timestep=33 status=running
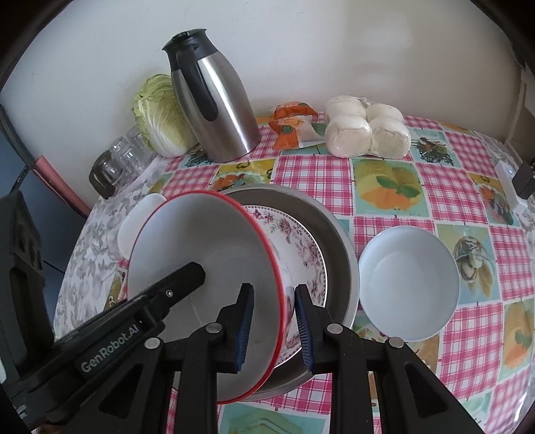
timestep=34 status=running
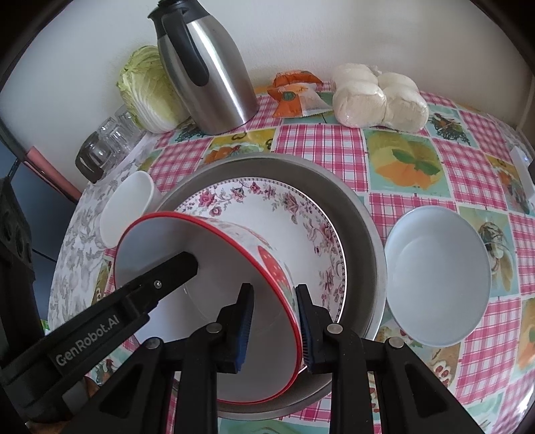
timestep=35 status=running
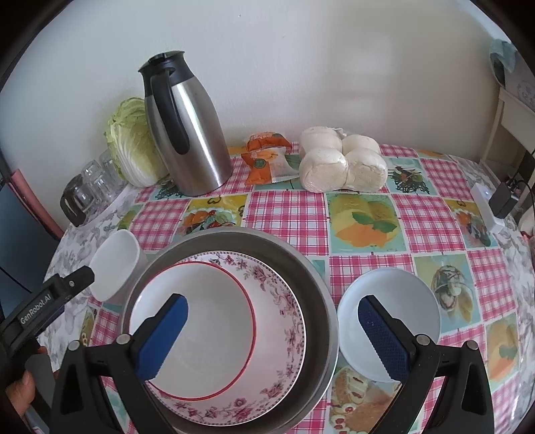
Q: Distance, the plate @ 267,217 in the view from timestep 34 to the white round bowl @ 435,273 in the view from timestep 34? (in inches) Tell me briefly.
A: About 6.6 inches apart.
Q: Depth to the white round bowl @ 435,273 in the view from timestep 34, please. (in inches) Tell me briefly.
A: Approximately 5.4 inches.
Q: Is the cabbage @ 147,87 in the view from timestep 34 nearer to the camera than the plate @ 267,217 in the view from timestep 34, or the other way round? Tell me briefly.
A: Looks like the plate.
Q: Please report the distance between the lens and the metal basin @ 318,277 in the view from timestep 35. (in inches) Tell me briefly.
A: Around 7.4 inches.
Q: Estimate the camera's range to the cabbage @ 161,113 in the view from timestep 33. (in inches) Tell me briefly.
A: 12.7 inches.
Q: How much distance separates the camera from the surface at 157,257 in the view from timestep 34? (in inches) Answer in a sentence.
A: Its depth is about 5.0 inches.
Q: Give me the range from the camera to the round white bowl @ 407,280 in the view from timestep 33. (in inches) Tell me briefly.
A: About 7.0 inches from the camera.
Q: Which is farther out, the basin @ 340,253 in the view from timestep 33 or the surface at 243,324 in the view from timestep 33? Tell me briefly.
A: the basin @ 340,253 in the view from timestep 33
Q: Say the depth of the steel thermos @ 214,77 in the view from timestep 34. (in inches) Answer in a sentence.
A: It's 9.2 inches away.
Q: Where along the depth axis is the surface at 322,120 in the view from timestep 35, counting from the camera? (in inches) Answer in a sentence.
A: The surface at 322,120 in the view from timestep 35 sits about 16.7 inches away.
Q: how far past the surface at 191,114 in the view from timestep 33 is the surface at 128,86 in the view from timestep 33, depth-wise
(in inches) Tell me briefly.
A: Around 3.2 inches, I think.
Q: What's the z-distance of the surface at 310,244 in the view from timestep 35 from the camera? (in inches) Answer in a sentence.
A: It's roughly 11.0 inches from the lens.
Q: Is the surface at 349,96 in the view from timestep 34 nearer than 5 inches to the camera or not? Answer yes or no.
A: no
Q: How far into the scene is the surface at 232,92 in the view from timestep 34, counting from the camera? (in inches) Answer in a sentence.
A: I'd say 10.6 inches.
